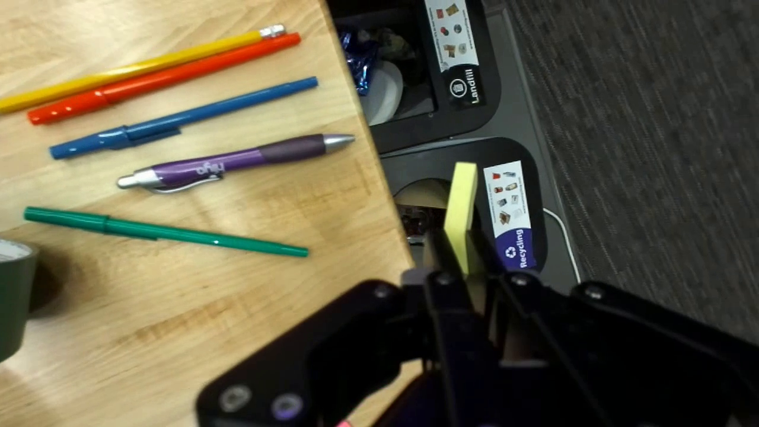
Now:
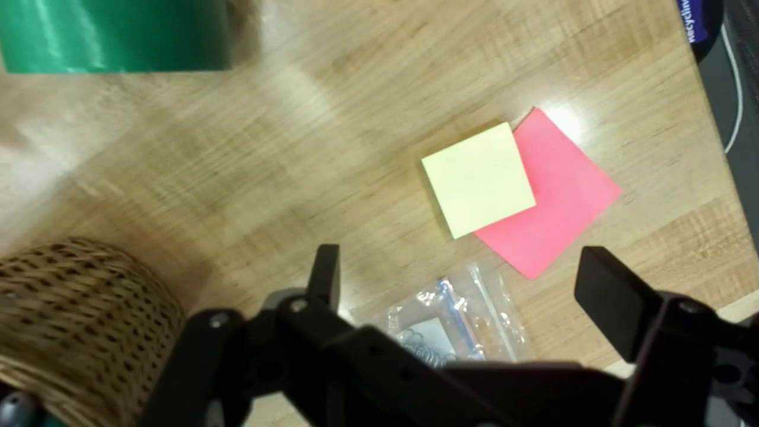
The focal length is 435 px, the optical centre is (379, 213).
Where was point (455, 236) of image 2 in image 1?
out of view
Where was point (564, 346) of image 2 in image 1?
out of view
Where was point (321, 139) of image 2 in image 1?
[115, 393]
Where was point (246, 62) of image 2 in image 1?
[56, 320]
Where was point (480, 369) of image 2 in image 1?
on the gripper
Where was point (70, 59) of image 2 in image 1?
out of view
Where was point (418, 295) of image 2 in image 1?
out of view
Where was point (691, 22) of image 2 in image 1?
[525, 253]
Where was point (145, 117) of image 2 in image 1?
out of view
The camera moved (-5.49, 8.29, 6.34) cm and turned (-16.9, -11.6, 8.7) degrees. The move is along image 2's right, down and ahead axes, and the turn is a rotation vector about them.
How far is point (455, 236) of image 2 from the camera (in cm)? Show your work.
In image 1: out of view, so can't triangulate
Estimated depth ≈ 26.0 cm
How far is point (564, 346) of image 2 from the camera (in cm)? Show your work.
In image 1: out of view, so can't triangulate
Estimated depth ≈ 30.1 cm
